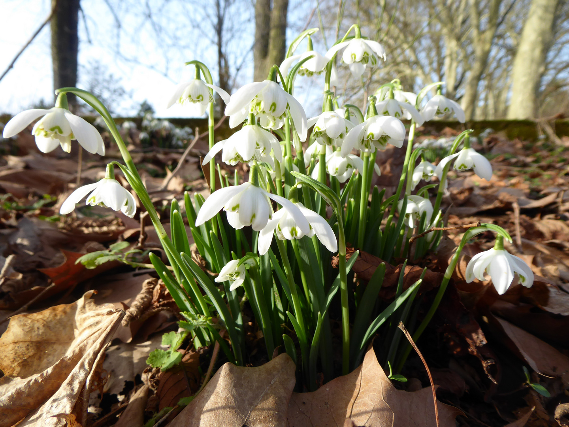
Measured along its longest side, the drooping flower head at (247, 206) is about 3.0 cm.
Of the green flower stem at (343, 298) and the drooping flower head at (247, 206), the more remote from the camera is the green flower stem.
